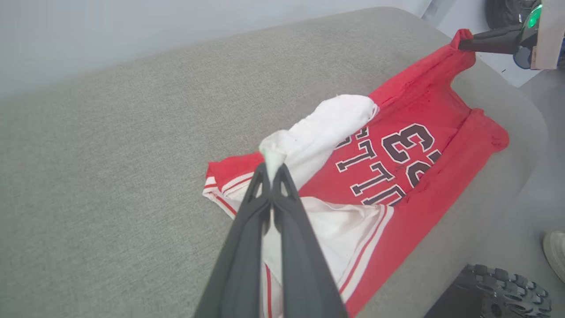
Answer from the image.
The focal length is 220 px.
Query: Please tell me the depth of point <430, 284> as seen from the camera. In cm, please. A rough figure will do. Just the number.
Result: 24
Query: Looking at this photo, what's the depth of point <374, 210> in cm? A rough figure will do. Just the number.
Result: 24
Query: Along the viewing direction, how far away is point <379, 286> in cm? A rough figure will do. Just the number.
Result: 21
